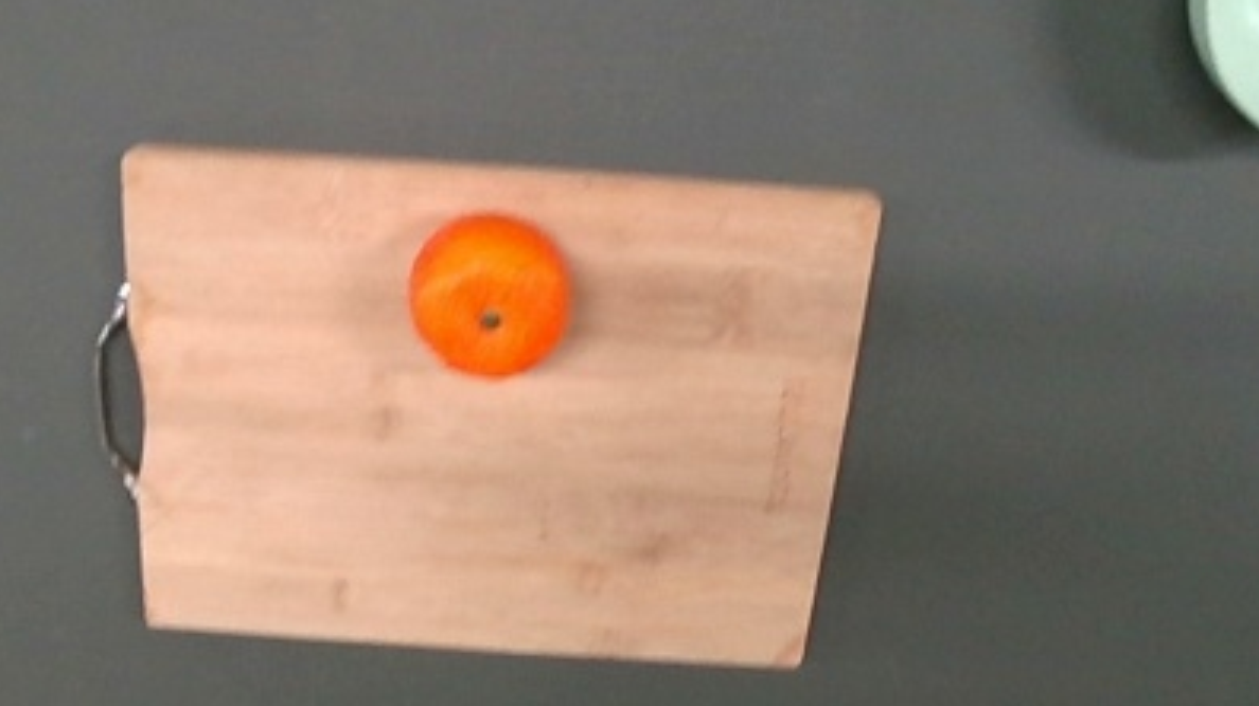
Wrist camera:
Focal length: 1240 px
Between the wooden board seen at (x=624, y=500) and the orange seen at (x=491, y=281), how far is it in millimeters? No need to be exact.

147 mm

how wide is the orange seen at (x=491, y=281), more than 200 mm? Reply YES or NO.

NO

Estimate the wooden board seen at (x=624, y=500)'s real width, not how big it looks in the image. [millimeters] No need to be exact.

323 mm

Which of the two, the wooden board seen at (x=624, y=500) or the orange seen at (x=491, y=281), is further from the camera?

The wooden board

